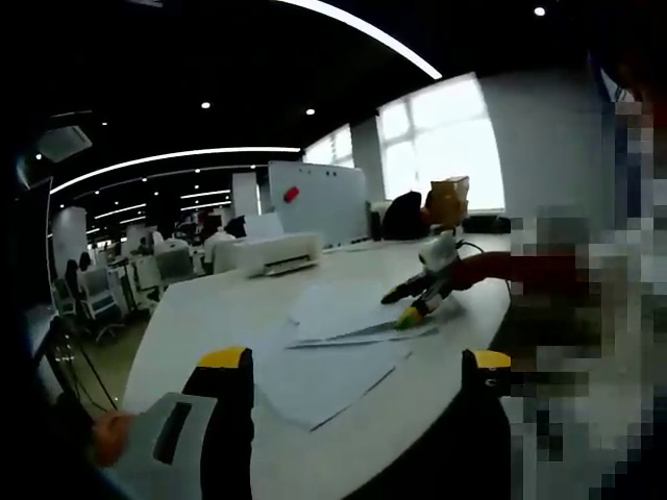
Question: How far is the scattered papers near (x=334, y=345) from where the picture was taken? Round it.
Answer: about 35cm

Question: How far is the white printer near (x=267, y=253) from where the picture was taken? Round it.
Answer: about 92cm

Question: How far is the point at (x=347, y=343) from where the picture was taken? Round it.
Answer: about 35cm

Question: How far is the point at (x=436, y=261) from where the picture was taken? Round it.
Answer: about 40cm

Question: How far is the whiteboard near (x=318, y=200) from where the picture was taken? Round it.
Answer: about 152cm

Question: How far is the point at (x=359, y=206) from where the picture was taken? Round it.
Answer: about 183cm

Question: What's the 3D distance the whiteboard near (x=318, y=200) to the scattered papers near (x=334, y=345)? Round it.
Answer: about 130cm

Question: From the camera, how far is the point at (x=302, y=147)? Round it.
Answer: about 470cm

